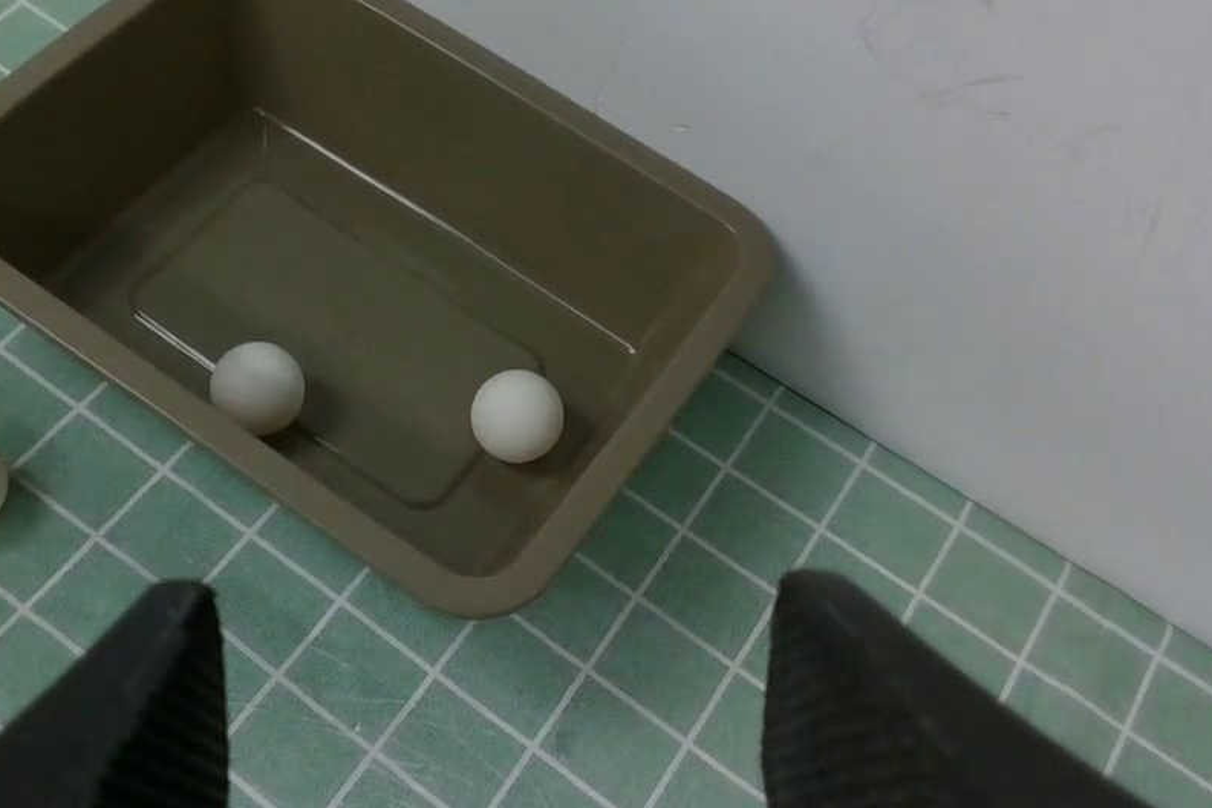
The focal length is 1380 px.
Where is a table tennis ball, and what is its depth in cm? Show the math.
Position in the image: (516, 403)
Edge pixels: (516, 369), (516, 462)
Span in the image = 462 - 369 = 93 px
Real span ≈ 4.0 cm
Distance = focal length × real span / span in the image = 1380 × 4.0 / 93 = 59.4 cm
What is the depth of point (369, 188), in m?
0.683
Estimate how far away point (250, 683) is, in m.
0.542
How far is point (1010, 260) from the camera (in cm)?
52.8
